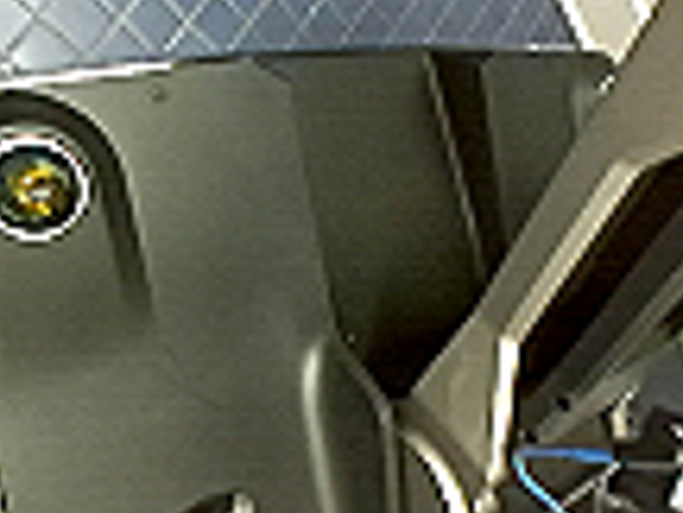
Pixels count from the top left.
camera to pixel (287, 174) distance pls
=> Maybe 15.1 inches.
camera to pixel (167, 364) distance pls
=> Maybe 13.0 inches.
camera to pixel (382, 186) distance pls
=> Maybe 18.8 inches.
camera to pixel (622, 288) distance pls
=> Maybe 10.8 inches.
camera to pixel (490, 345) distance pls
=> Maybe 13.1 inches.
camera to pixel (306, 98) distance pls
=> Maybe 17.8 inches.
